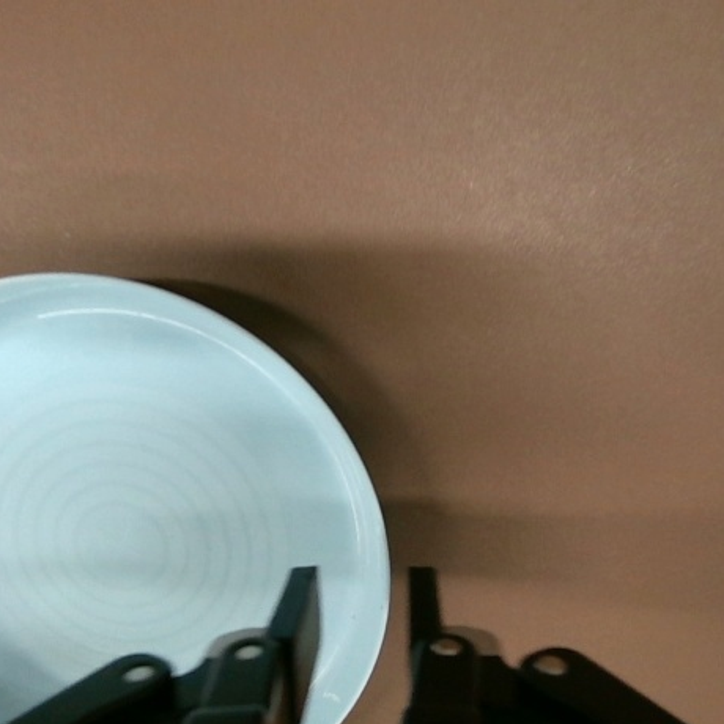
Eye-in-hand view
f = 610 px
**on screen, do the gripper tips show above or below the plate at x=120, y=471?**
Below.

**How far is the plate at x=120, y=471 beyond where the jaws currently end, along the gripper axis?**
1.7 cm.

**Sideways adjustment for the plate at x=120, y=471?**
Left: 7.1 cm.

